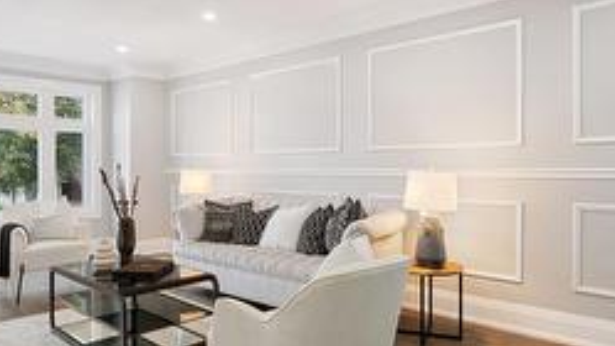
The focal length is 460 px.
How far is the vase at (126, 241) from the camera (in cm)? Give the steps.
Endpoints: (125, 216), (125, 265)
True span ≈ 33.6 cm
Span in the image = 265 - 216 = 49 px
Depth = focal length * true span / span in the image = 460 * 33.6 / 49 = 315.4 cm
